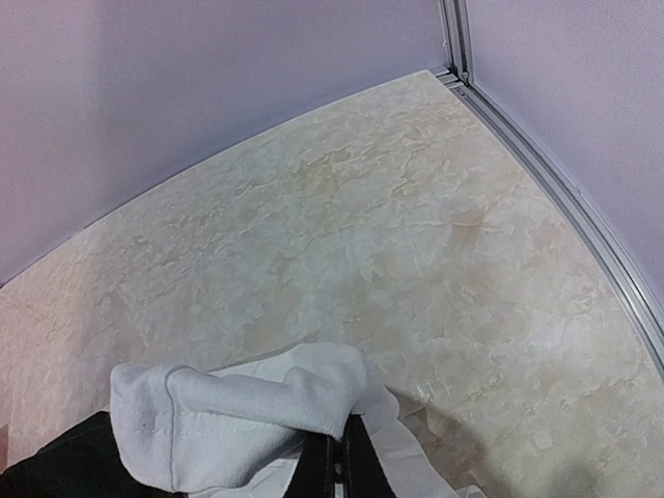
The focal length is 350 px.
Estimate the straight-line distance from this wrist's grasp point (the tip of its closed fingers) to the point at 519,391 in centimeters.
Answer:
20.6

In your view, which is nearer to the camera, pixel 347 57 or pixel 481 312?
pixel 481 312

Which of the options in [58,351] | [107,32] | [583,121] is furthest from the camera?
[58,351]

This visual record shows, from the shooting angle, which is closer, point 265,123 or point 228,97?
point 228,97

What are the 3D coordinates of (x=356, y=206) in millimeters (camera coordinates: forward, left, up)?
(384, -25, 44)

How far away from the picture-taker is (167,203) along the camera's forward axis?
0.509 m

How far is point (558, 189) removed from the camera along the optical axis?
33.4cm

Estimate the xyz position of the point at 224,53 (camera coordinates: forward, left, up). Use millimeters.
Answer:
(436, 155, 277)

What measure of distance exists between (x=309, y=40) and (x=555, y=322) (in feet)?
1.530

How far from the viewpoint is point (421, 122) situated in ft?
1.412

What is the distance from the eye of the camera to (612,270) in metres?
0.266

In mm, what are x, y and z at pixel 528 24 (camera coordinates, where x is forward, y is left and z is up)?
(304, -221, 253)

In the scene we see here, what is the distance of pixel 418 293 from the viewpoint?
1.005 feet

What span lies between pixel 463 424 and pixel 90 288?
1.765 feet

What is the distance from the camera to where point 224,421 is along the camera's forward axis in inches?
3.44

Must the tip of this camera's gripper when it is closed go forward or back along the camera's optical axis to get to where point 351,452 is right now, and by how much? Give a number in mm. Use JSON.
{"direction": "back", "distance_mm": 22}

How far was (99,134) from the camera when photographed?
470 millimetres

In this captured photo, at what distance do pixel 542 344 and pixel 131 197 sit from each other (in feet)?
2.171

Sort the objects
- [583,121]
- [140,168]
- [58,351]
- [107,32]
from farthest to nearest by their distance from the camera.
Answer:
[140,168]
[58,351]
[107,32]
[583,121]

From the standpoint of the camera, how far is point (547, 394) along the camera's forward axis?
222mm

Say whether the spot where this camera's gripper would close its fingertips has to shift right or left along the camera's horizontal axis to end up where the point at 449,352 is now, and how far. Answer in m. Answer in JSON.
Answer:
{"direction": "right", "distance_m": 0.093}

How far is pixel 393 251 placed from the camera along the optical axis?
338 millimetres

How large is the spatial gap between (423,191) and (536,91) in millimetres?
204

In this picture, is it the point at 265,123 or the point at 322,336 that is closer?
the point at 322,336

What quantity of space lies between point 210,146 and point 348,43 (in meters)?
0.277

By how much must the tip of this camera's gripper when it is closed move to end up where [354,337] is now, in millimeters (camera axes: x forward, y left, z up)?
(208, -17, -25)

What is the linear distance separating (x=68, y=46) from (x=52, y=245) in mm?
450
